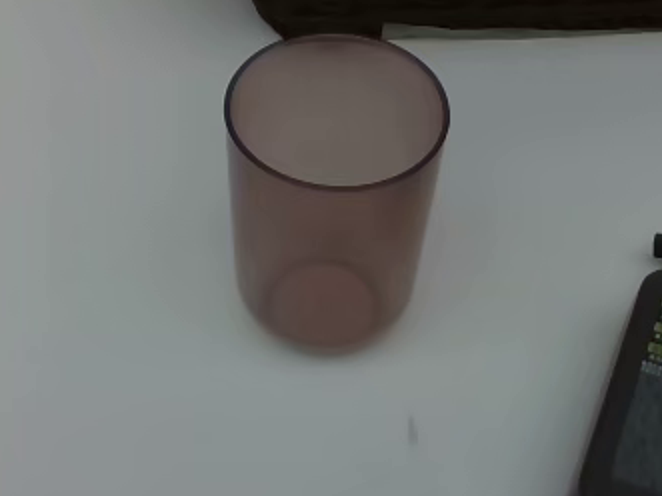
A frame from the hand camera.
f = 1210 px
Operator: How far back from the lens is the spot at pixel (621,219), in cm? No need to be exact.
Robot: 48 centimeters or so.
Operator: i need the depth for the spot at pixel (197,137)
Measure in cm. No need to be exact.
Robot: 50 centimeters, roughly.
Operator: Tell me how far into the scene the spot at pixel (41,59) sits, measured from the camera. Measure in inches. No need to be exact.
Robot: I'd say 20 inches.
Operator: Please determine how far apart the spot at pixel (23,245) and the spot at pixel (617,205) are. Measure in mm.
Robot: My estimate is 232 millimeters.
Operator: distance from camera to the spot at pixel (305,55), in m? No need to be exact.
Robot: 0.40 meters from the camera.
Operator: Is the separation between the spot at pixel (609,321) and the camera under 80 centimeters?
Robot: yes
